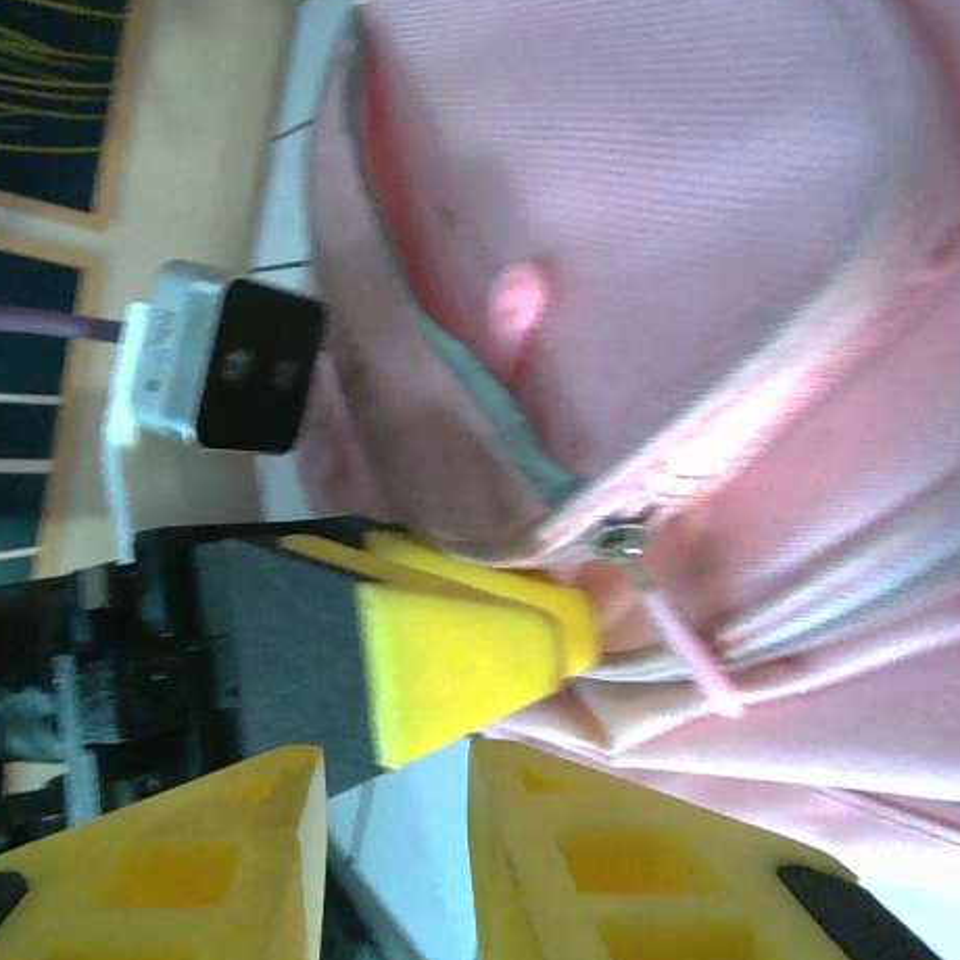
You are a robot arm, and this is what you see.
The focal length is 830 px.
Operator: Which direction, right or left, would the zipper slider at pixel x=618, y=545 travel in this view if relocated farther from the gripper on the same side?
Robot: Right
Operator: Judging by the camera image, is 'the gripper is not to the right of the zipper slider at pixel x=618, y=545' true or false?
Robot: True
